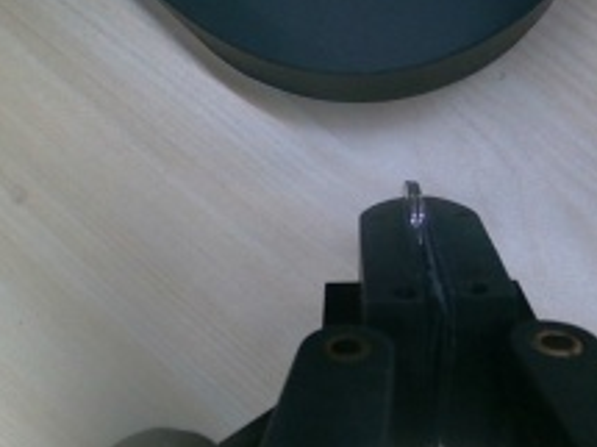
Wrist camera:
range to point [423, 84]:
7.2 in.
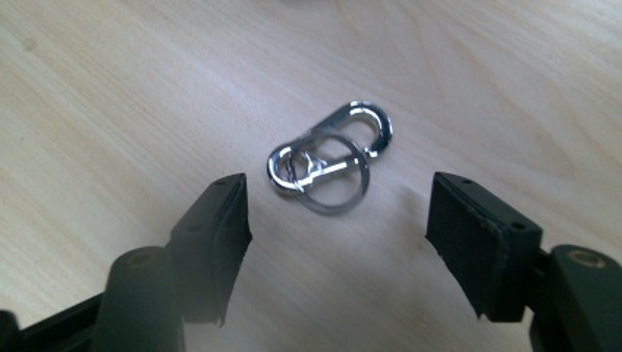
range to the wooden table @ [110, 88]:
5.1 in.
